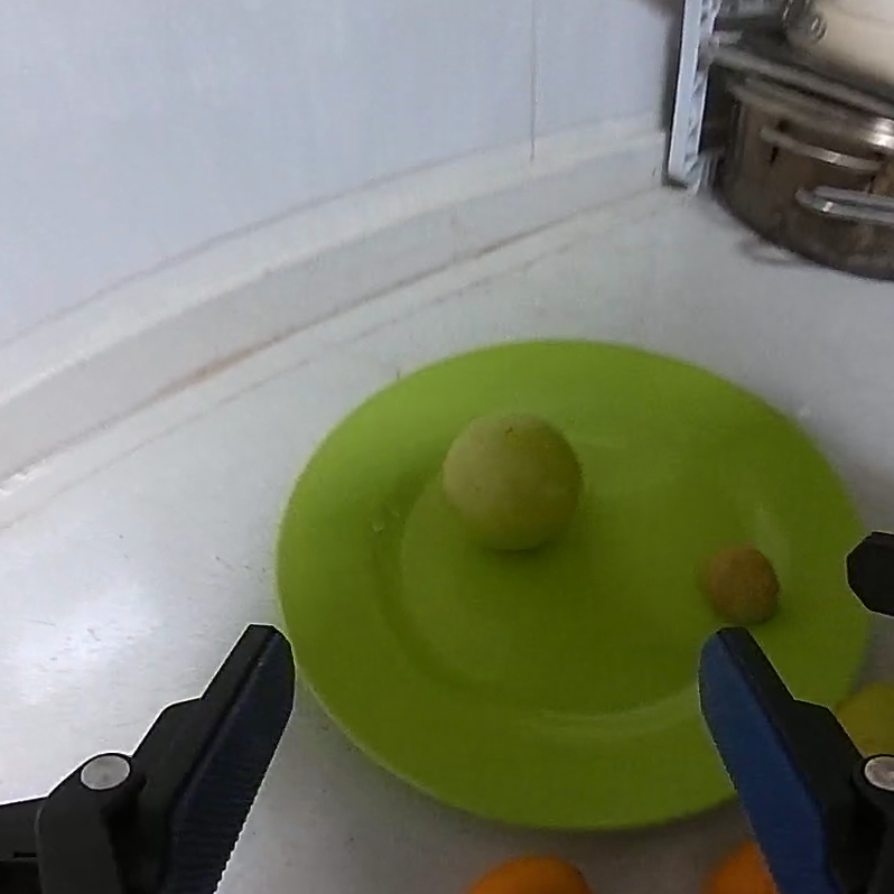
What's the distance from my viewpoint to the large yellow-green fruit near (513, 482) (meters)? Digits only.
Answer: 0.229
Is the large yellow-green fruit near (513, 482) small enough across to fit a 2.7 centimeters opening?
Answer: No
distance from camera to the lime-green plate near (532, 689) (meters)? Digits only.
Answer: 0.216
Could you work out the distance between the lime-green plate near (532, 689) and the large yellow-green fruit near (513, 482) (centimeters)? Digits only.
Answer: 6.9
